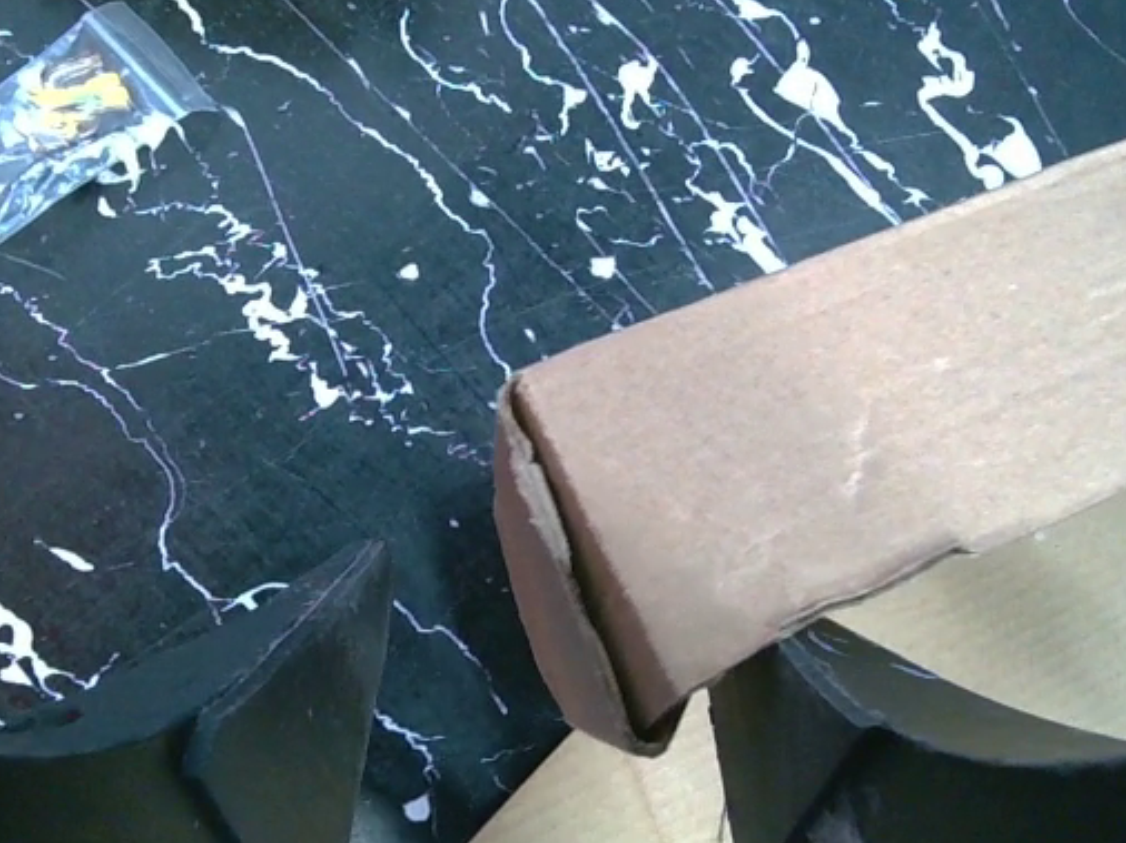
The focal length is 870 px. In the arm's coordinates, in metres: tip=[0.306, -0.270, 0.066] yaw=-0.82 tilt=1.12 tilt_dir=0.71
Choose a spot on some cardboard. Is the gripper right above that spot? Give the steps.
Cardboard: at (762, 457)
Where the gripper would land: (539, 567)
Error right in the image ≈ 0.025 m
Error up in the image ≈ 0.009 m
Image right, in the arm's axes = (cos(yaw), sin(yaw)) = (cos(-0.82), sin(-0.82)) = (0.682, -0.731)
Image up, in the arm's axes = (-sin(yaw), cos(yaw)) = (0.731, 0.682)
Move = error right · image right + error up · image up = 0.025 · (0.682, -0.731) + 0.009 · (0.731, 0.682) = (0.024, -0.012) m
Target = tip + move = (0.306, -0.270) + (0.024, -0.012) = (0.330, -0.282) m
Length of the move = √(0.024² + (-0.012)²) = 0.027 m
Lined up (within 0.02 m)? 0.027 ≥ 0.02, so no
